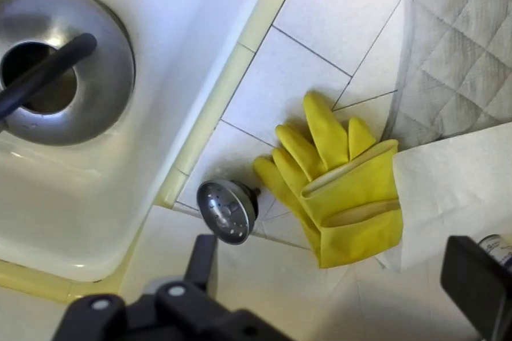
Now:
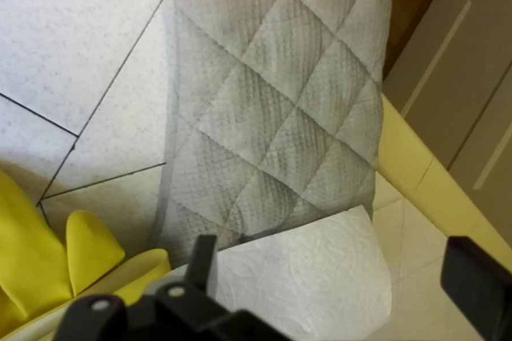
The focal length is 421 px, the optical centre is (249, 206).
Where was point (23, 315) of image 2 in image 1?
[326, 169]
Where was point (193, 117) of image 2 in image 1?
[419, 62]
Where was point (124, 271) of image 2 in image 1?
[374, 150]
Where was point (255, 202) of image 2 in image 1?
[452, 113]
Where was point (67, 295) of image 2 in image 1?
[346, 160]
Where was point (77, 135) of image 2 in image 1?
[351, 76]
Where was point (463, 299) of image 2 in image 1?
on the gripper
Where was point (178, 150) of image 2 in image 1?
[407, 82]
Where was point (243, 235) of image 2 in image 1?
[442, 134]
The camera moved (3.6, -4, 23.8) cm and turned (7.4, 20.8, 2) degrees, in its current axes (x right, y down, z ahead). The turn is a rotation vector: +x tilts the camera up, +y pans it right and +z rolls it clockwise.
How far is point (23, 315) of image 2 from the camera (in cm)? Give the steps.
In image 1: (326, 169)
Lens distortion: small
Corrected for the turn = (326, 169) rotated by (-7.4, -20.8, -2) degrees = (171, 224)
Disparity in x = 171 - 23 = 148 px
Pixels from centre = 171 - 249 = -78 px
Depth = (focal length · move right - pixels from centre · move ahead) / disparity = (421 · 3.6 - (-78) · 23.8) / 148 = (1515.6 - (-1856.4)) / 148 = 3372 / 148 = 22.8 cm
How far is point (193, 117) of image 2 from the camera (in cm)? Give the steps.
In image 1: (419, 62)
Lens distortion: small
Corrected for the turn = (419, 62) rotated by (-7.4, -20.8, -2) degrees = (251, 126)
Disparity in x = 251 - 193 = 58 px
Pixels from centre = 251 - 249 = 2 px
Depth = (focal length · move right - pixels from centre · move ahead) / disparity = (421 · 3.6 - 2 · 23.8) / 58 = (1515.6 - 47.6) / 58 = 1468 / 58 = 25.3 cm
